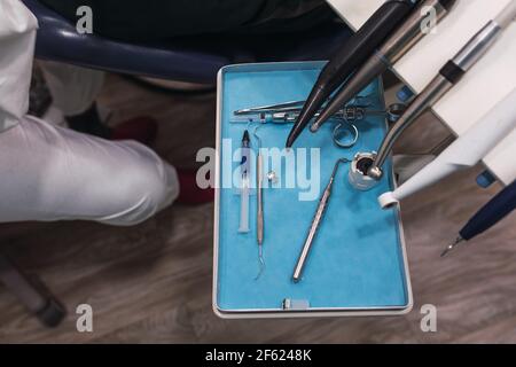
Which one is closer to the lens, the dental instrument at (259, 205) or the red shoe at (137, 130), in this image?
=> the dental instrument
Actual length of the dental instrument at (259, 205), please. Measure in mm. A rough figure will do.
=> about 165 mm
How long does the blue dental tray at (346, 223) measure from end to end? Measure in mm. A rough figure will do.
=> about 288 mm
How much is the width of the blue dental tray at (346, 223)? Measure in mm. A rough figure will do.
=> about 204 mm
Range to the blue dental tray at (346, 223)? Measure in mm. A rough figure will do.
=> about 813 mm
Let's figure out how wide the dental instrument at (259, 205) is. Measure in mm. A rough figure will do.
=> about 8 mm
